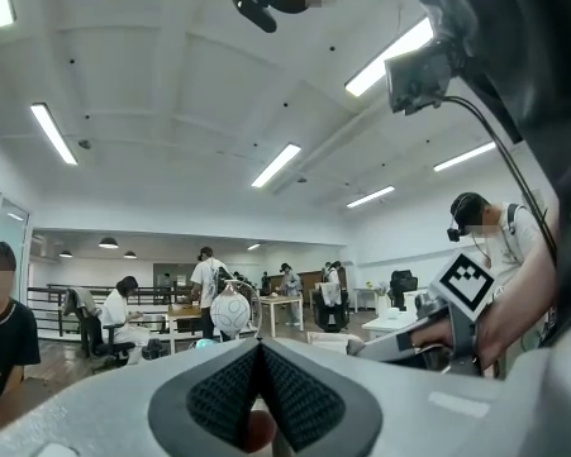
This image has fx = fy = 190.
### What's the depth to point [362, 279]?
It's about 5.636 meters away.

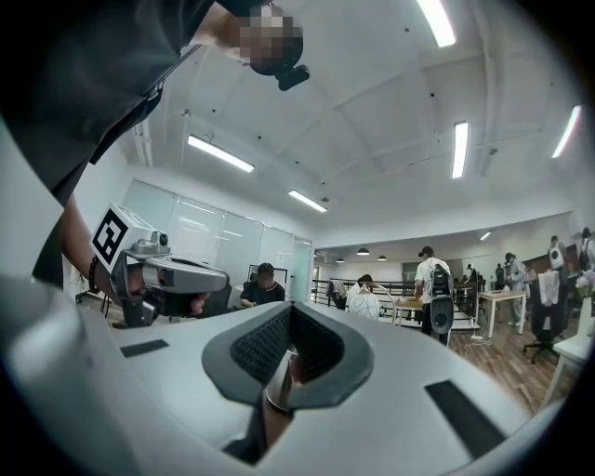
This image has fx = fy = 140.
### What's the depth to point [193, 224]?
It's about 2.701 meters away.

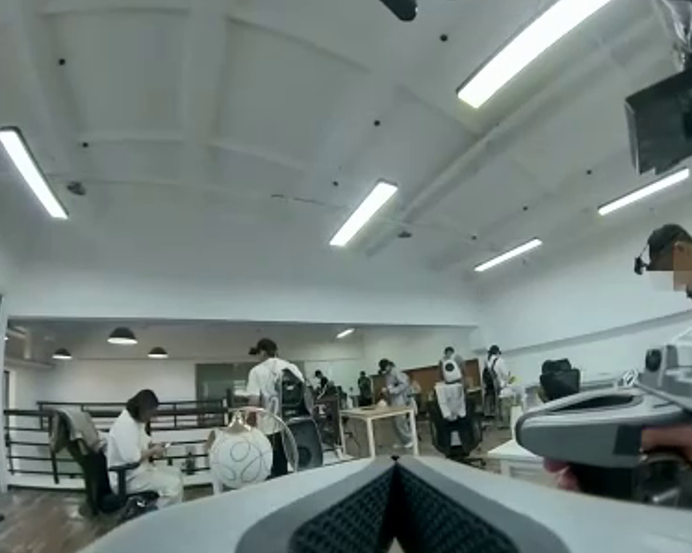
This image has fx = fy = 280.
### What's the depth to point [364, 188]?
It's about 3.765 meters away.

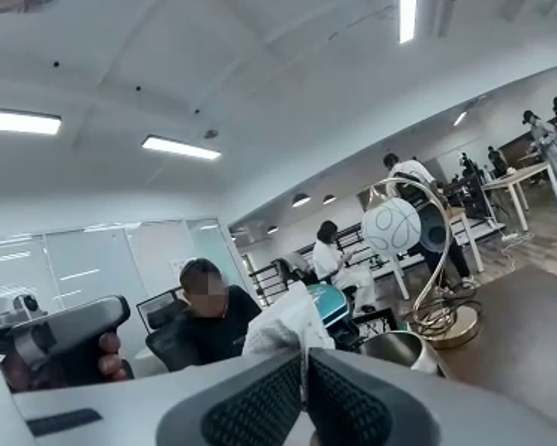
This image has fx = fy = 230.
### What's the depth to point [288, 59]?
It's about 3.097 meters away.

